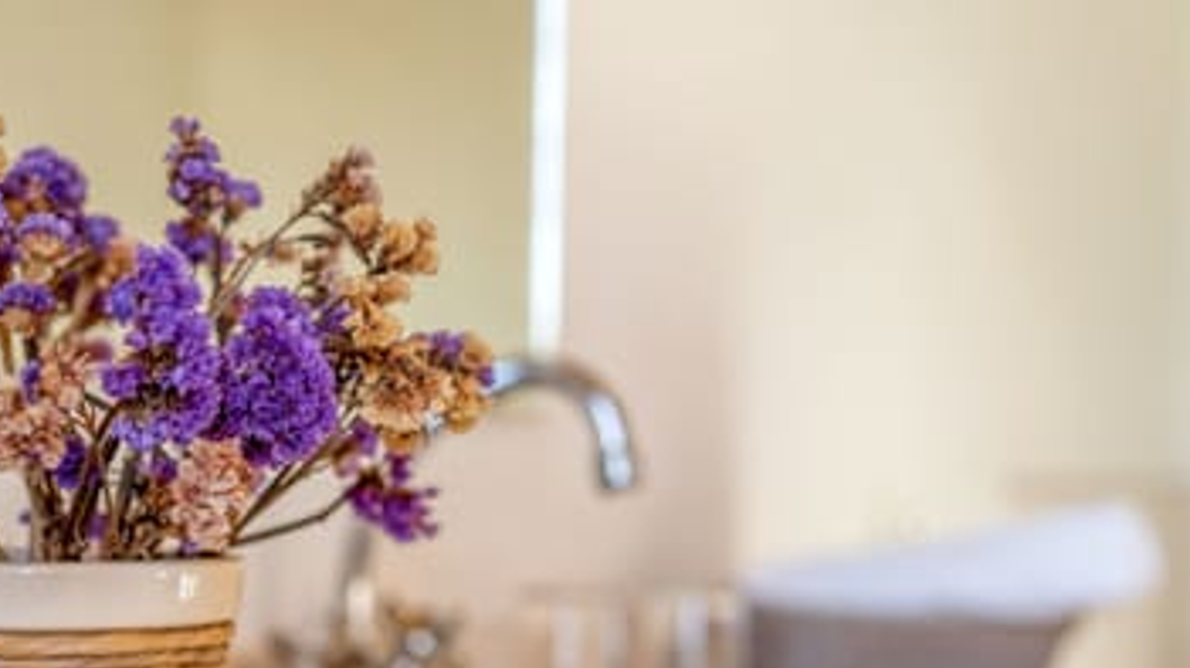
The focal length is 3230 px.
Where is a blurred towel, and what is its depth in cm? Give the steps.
Position in the image: (984, 571)
Opposite edges: (747, 595), (1161, 554)
Size in the image = √((1161 − 747)² + (595 − 554)²) = 416 px
Actual size ≈ 23.0 cm
Distance from the camera = focal length × actual size ÷ size in the image = 3230 × 23.0 ÷ 416 = 178.6 cm
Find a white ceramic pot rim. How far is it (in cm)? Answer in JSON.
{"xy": [45, 595], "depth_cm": 99.3}
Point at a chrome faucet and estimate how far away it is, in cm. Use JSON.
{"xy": [401, 635], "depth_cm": 148.3}
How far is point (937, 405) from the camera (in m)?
2.146
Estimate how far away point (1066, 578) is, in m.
1.783
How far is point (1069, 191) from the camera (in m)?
2.376
